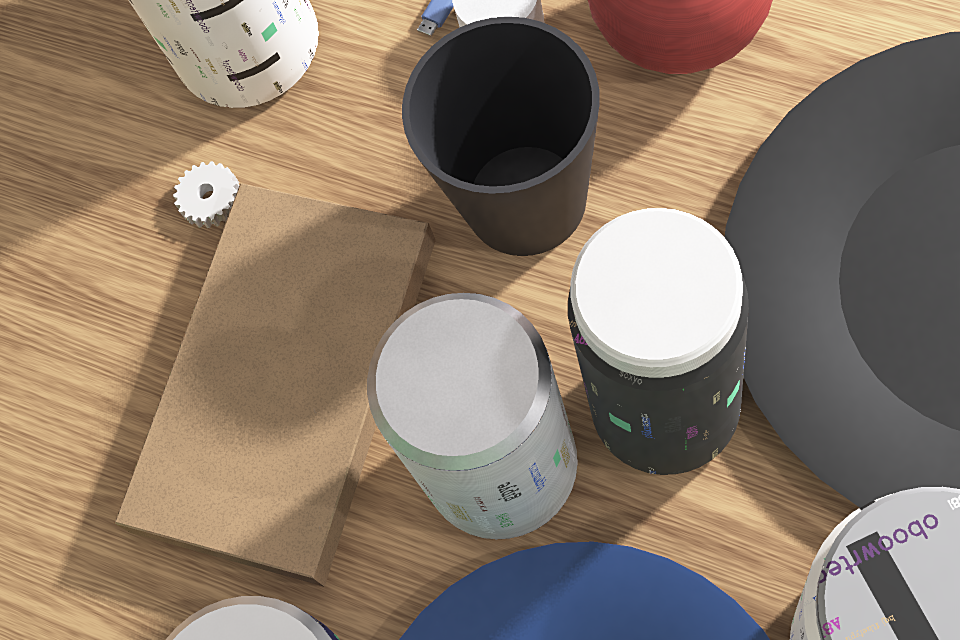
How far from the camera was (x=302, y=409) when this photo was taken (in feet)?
2.05

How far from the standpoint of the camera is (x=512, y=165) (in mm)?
670

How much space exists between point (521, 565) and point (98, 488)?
0.641 feet

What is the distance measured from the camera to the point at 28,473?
0.66m

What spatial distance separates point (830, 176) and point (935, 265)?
59mm

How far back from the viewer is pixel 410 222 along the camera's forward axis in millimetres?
649

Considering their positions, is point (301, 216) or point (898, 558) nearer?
point (898, 558)

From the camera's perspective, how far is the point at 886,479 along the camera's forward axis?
58.8 cm

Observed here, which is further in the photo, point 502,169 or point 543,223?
point 502,169

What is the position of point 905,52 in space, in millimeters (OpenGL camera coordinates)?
(190, 119, -651)

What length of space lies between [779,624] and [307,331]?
23.4 cm

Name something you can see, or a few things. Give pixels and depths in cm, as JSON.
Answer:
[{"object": "box", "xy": [276, 384], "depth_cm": 63.1}, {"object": "jar", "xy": [660, 338], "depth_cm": 48.6}]

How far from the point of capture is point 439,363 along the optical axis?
0.52 meters

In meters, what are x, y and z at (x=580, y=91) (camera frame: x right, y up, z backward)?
(0.041, 0.094, -0.603)

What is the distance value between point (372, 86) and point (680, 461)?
0.793ft

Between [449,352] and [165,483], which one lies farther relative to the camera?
[165,483]

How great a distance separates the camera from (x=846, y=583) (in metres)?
0.47

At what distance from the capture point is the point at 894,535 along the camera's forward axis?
478mm
